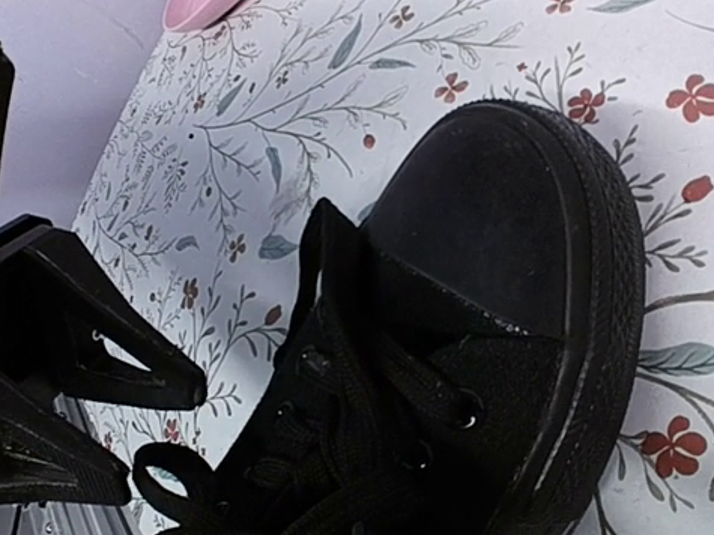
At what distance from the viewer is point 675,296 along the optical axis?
112mm

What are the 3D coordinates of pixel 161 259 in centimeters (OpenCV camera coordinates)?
(-12.7, -0.6, 31.7)

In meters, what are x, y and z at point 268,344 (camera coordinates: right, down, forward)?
(-0.038, 0.033, 0.215)

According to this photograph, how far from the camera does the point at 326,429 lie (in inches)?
4.51

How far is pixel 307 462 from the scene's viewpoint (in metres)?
0.115

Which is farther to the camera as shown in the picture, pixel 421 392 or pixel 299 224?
pixel 299 224

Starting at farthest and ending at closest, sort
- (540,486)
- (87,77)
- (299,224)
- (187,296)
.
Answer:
(87,77) > (187,296) > (299,224) > (540,486)

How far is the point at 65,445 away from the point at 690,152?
0.600 feet

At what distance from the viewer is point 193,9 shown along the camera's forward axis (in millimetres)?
428

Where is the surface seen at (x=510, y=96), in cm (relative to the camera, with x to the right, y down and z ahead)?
(5.3, -6.0, 16.7)

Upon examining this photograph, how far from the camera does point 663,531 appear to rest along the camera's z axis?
3.75 inches

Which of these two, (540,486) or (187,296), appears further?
(187,296)

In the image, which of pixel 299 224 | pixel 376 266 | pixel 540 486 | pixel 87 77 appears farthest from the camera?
pixel 87 77

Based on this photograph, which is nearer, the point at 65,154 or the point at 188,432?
the point at 188,432

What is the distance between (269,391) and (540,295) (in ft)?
0.253

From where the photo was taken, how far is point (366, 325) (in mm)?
117

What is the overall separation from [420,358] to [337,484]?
3.5 cm

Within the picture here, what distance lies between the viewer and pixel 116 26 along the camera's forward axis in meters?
0.549

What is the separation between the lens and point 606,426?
0.317 feet

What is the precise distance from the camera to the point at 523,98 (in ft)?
0.535

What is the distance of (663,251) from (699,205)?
16mm

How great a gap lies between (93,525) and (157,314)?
0.159m

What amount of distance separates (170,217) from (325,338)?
0.790 ft
